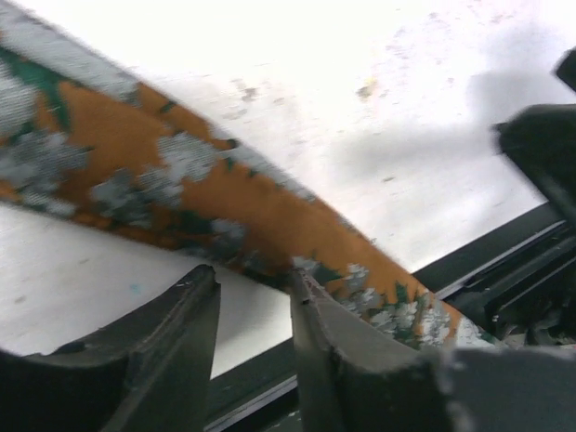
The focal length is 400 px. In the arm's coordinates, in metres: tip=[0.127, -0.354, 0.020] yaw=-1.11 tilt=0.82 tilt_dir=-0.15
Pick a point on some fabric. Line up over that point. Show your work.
Fabric: pixel (12, 118)
Going straight down, the gripper lands at: (249, 273)
Gap right in the picture ≈ -0.069 m
Gap up in the picture ≈ 0.054 m
Picture right, in the arm's axes = (cos(yaw), sin(yaw)) = (cos(-1.11), sin(-1.11)) = (0.445, -0.896)
Picture up, in the arm's axes = (-sin(yaw), cos(yaw)) = (0.896, 0.445)
Move = gap right × picture right + gap up × picture up = -0.069 × (0.445, -0.896) + 0.054 × (0.896, 0.445) = (0.018, 0.086) m
Target = tip + move = (0.127, -0.354) + (0.018, 0.086) = (0.145, -0.268) m
Length of the move = √(0.018² + 0.086²) = 0.088 m
Lined up to begin with (within 0.02 m)? 0.088 ≥ 0.02, so no
